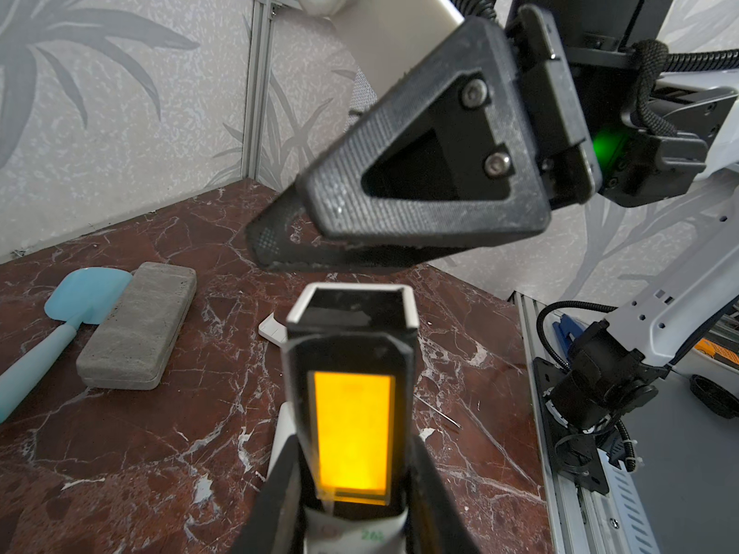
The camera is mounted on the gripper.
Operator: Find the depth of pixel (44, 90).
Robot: 38.2 cm.
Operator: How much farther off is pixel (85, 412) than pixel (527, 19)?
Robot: 18.2 cm.
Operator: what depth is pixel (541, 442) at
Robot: 43.3 cm.
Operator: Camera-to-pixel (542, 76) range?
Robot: 10.2 cm.
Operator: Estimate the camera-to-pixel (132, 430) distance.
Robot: 28.5 cm.
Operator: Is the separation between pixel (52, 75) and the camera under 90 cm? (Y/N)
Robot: Y.
